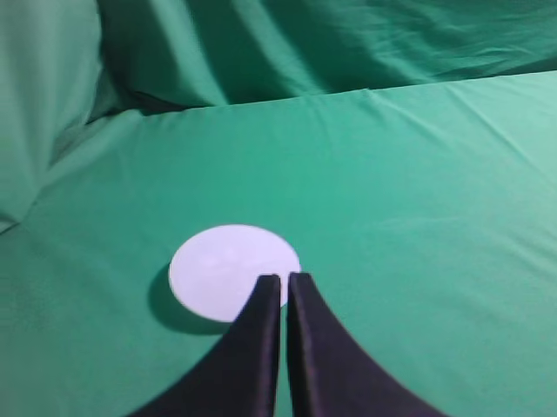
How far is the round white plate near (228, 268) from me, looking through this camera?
38.8 cm
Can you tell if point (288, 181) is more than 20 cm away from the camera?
yes
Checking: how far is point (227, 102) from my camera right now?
74.3 cm
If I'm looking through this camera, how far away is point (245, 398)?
6.5 cm
